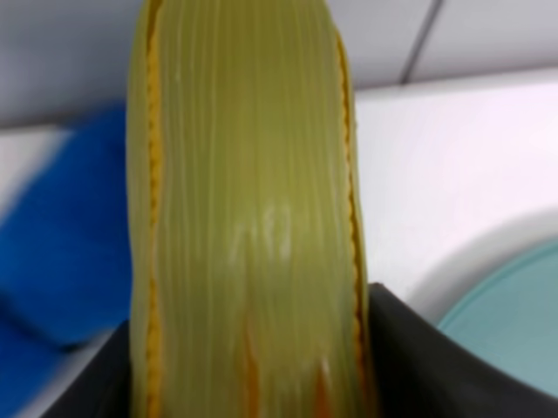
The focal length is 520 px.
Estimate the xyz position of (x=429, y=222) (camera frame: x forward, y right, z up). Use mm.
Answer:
(227, 66, -4)

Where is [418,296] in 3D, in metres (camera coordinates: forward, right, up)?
(0.222, 0.060, -0.036)

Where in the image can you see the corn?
[248, 210]

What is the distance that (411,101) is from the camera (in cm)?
23.6

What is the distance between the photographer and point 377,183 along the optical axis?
232 millimetres

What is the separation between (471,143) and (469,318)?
75mm

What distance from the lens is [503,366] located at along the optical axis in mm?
210

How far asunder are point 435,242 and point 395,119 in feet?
0.187

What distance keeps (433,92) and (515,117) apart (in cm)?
3.7

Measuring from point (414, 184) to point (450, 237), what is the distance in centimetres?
2.7

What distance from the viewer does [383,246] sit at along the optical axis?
0.227 m

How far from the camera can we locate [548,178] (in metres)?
0.227

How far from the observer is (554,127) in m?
0.231

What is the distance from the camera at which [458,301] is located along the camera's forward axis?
21.8cm

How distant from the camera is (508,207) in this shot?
0.226m
